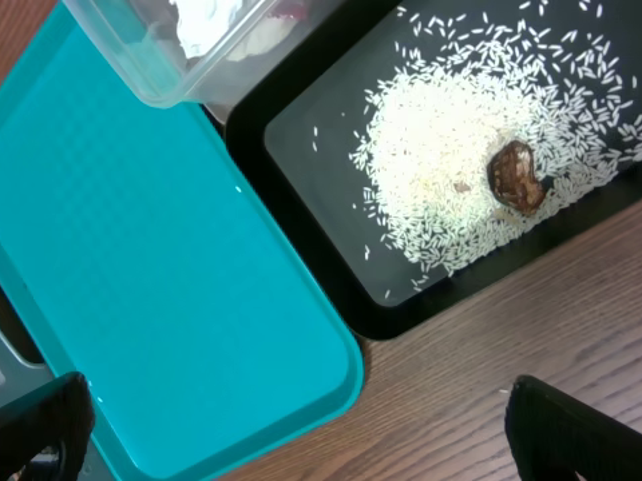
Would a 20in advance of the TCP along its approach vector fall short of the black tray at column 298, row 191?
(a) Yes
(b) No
b
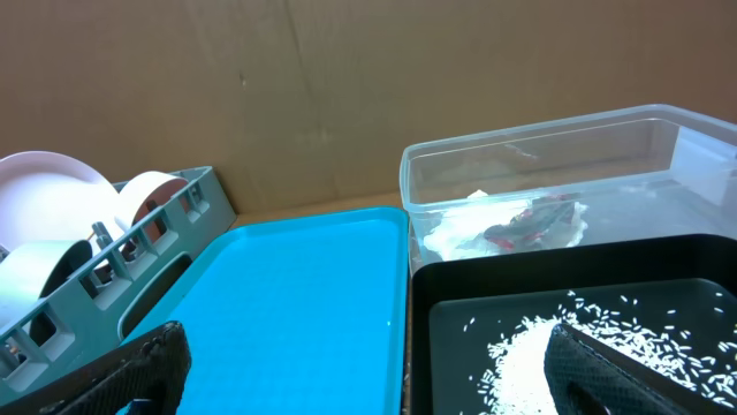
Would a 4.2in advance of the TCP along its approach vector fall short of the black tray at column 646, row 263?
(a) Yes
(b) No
a
